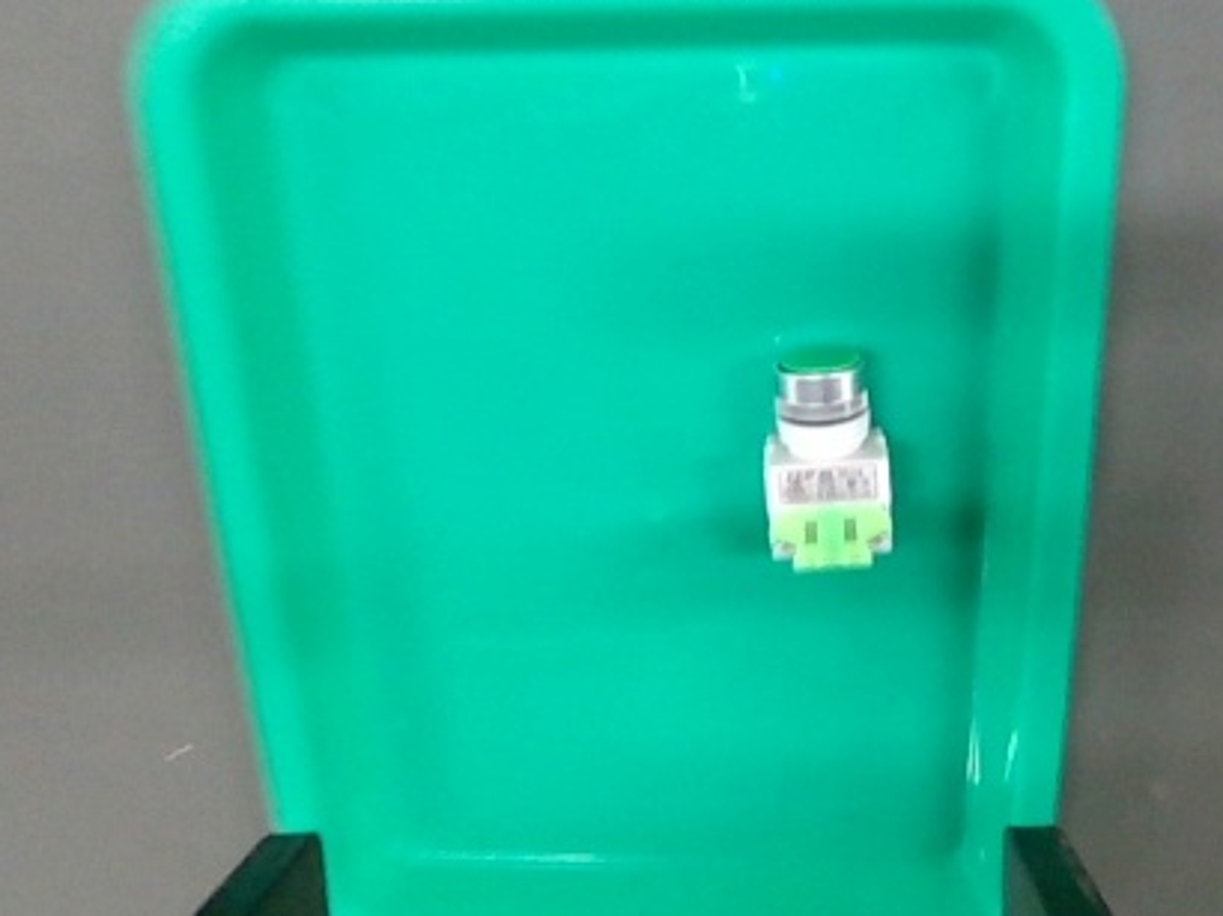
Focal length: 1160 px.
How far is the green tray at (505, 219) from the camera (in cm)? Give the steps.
Real span ≈ 26.1 cm
Opposite edges: (204, 459), (1087, 459)
Apparent span = 1087 - 204 = 883 px
Distance = focal length × real span / apparent span = 1160 × 26.1 / 883 = 34.3 cm
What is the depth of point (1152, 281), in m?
0.34
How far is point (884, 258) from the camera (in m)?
0.34
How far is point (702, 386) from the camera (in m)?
0.36
